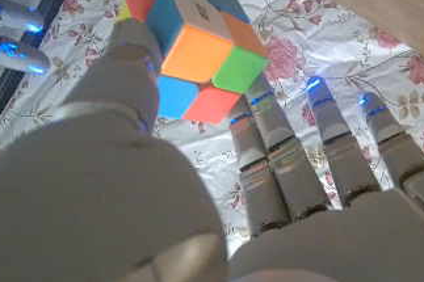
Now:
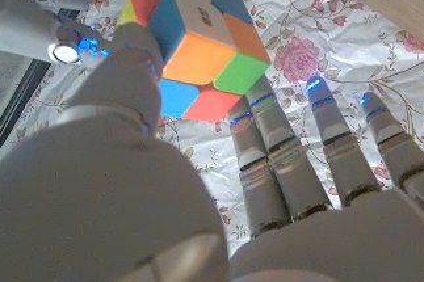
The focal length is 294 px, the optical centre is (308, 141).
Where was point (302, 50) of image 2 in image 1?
[281, 49]
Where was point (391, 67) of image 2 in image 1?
[366, 62]
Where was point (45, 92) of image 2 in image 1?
[19, 103]
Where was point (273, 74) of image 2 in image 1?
hidden
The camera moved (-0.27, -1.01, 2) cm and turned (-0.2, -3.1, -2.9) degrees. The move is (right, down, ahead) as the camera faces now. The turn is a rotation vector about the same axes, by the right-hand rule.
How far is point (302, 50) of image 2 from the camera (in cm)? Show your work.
Same point in image 1: (281, 49)
Lens distortion: small, but non-square pixels can throw off triangulation
Depth by eye ≈ 54.3 cm
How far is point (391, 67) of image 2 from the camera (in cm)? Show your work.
Same point in image 1: (366, 62)
Lens distortion: small, but non-square pixels can throw off triangulation
Depth by eye ≈ 50.9 cm
